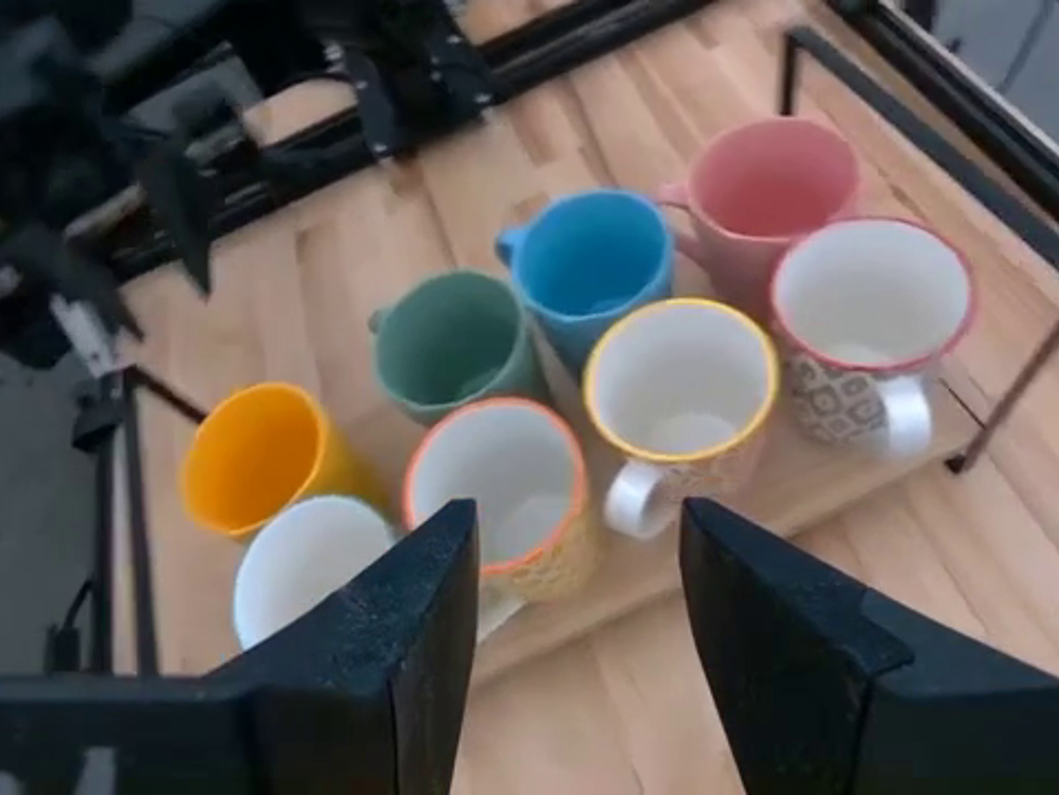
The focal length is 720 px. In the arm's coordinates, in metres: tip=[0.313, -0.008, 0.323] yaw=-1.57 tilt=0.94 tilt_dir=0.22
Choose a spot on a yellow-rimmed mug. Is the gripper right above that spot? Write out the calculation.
Yellow-rimmed mug: pixel (685, 363)
Going straight down, the gripper lands at: (723, 750)
Gap right in the picture ≈ 0.011 m, after correcting for the viewing angle (in raw pixels, the point is left of the landing spot)
Gap up in the picture ≈ 0.163 m
Picture right, in the arm's axes = (cos(yaw), sin(yaw)) = (cos(-1.57), sin(-1.57)) = (0.001, -1.000)
Picture up, in the arm's axes = (-sin(yaw), cos(yaw)) = (1.000, 0.001)
Move = gap right × picture right + gap up × picture up = 0.011 × (0.001, -1.000) + 0.163 × (1.000, 0.001) = (0.163, -0.011) m
Goal = tip + move = (0.313, -0.008) + (0.163, -0.011) = (0.476, -0.019) m
Length of the move = √(0.163² + (-0.011)²) = 0.163 m
Lined up (within 0.02 m)? 0.163 ≥ 0.02, so no
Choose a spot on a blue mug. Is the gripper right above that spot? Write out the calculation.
Blue mug: pixel (585, 257)
Going straight down, the gripper lands at: (723, 750)
Gap right in the picture ≈ -0.039 m
Gap up in the picture ≈ 0.262 m
Picture right, in the arm's axes = (cos(yaw), sin(yaw)) = (cos(-1.57), sin(-1.57)) = (0.001, -1.000)
Picture up, in the arm's axes = (-sin(yaw), cos(yaw)) = (1.000, 0.001)
Move = gap right × picture right + gap up × picture up = -0.039 × (0.001, -1.000) + 0.262 × (1.000, 0.001) = (0.262, 0.039) m
Goal = tip + move = (0.313, -0.008) + (0.262, 0.039) = (0.575, 0.031) m
Length of the move = √(0.262² + 0.039²) = 0.265 m
Lined up (within 0.02 m)? 0.265 ≥ 0.02, so no
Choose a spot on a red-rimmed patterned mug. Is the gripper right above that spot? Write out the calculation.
Red-rimmed patterned mug: pixel (874, 285)
Going straight down, the gripper lands at: (723, 750)
Gap right in the picture ≈ 0.104 m
Gap up in the picture ≈ 0.182 m
Picture right, in the arm's axes = (cos(yaw), sin(yaw)) = (cos(-1.57), sin(-1.57)) = (0.001, -1.000)
Picture up, in the arm's axes = (-sin(yaw), cos(yaw)) = (1.000, 0.001)
Move = gap right × picture right + gap up × picture up = 0.104 × (0.001, -1.000) + 0.182 × (1.000, 0.001) = (0.182, -0.104) m
Goal = tip + move = (0.313, -0.008) + (0.182, -0.104) = (0.495, -0.112) m
Length of the move = √(0.182² + (-0.104)²) = 0.210 m
Lined up (within 0.02 m)? 0.210 ≥ 0.02, so no
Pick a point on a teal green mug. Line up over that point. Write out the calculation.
Teal green mug: pixel (453, 345)
Going straight down, the gripper lands at: (723, 750)
Gap right in the picture ≈ -0.124 m
Gap up in the picture ≈ 0.216 m
Picture right, in the arm's axes = (cos(yaw), sin(yaw)) = (cos(-1.57), sin(-1.57)) = (0.001, -1.000)
Picture up, in the arm's axes = (-sin(yaw), cos(yaw)) = (1.000, 0.001)
Move = gap right × picture right + gap up × picture up = -0.124 × (0.001, -1.000) + 0.216 × (1.000, 0.001) = (0.216, 0.124) m
Goal = tip + move = (0.313, -0.008) + (0.216, 0.124) = (0.529, 0.116) m
Length of the move = √(0.216² + 0.124²) = 0.249 m
Already lined up (within 0.02 m)? 0.249 ≥ 0.02, so no
